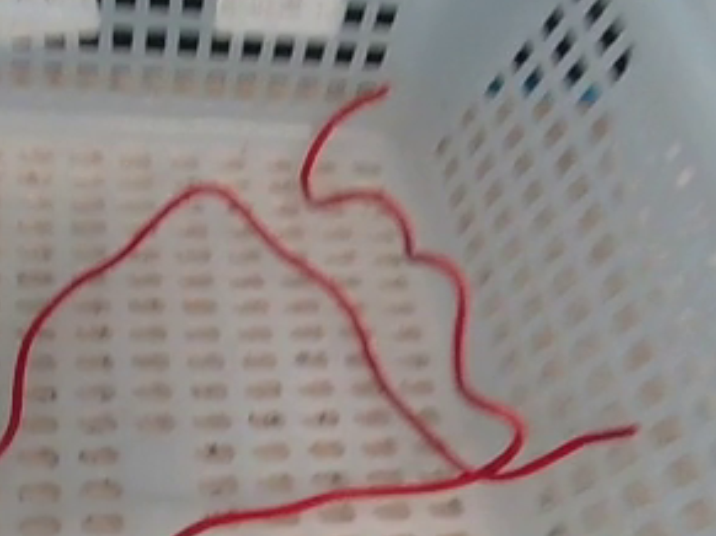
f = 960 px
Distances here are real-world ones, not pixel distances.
Compute the norm of the vector from the spot at (353, 232) to the spot at (316, 365).
~0.053 meters.
The spot at (670, 325) is how far from the spot at (35, 249)?
~0.175 meters.
does the spot at (35, 249) sit further than 0.12 meters away from the lens
Yes.
When you look at this picture and think about how far things are from the camera, which would you say is nearer, the spot at (353, 232) or the spot at (30, 293)?
The spot at (30, 293).
In three-dimensional space, how far apart are the spot at (508, 468) and the spot at (30, 293)?
~0.145 meters.
how far away is the spot at (404, 23) from the camera in this shot
~0.318 meters.
